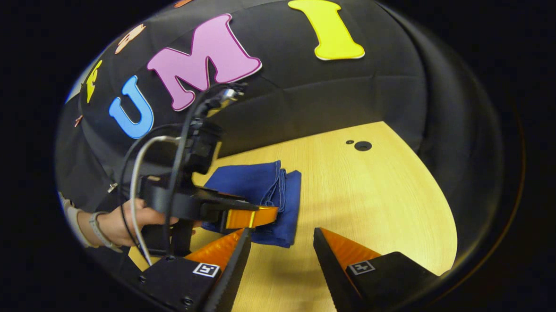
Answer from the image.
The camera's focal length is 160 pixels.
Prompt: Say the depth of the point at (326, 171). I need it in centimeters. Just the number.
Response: 37.1

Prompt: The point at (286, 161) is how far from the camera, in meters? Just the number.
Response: 0.463

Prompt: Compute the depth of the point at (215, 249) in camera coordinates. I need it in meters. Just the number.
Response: 0.092

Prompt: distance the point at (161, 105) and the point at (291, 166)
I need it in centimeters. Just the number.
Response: 53.3

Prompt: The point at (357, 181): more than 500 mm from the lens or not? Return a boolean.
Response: False

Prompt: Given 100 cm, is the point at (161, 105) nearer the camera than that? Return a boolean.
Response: True

